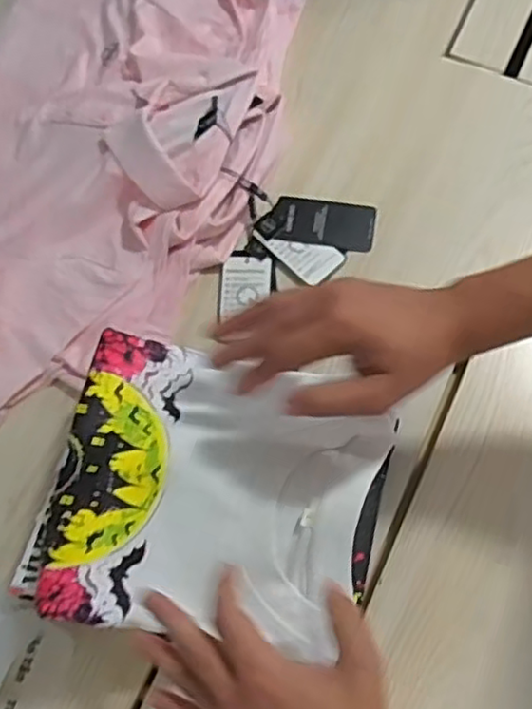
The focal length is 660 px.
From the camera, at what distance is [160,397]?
0.535 m

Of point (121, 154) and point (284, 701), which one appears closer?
point (284, 701)

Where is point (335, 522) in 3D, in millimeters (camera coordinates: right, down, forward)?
(54, 129, 492)

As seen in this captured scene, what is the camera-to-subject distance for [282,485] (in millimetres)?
505

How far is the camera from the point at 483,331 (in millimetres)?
417

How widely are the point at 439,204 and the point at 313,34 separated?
0.759ft

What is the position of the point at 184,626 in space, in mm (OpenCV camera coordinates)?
(-52, 175, 412)

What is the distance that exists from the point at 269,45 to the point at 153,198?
220mm

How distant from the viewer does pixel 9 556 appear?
59.0cm

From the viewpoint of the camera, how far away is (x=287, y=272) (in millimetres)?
658

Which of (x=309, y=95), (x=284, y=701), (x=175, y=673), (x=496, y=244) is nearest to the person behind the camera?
(x=284, y=701)

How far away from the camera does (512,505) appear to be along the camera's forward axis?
557mm

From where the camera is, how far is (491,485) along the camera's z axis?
1.847ft

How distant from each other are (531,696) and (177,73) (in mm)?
680

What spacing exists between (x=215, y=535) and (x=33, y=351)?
0.275 metres

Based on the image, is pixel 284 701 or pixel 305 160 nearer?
pixel 284 701

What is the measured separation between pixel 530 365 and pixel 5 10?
69.0 centimetres

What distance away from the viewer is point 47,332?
659 millimetres

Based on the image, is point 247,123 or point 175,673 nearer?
point 175,673

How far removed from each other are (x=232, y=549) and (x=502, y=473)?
0.819ft

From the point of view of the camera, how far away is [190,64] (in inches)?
28.89

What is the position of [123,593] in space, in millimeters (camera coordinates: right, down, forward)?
(-102, 175, 475)

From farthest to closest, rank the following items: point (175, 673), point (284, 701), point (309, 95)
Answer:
point (309, 95), point (175, 673), point (284, 701)
